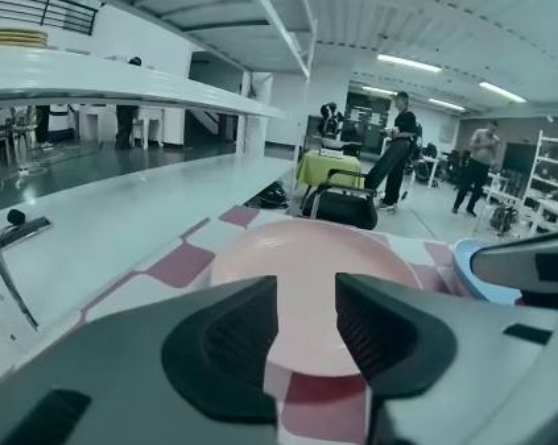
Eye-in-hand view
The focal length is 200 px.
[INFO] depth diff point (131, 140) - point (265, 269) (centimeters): 285.2
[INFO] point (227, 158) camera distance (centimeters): 152.6
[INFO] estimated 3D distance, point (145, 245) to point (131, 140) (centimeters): 395.2
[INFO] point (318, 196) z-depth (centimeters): 118.6
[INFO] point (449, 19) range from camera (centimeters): 102.3
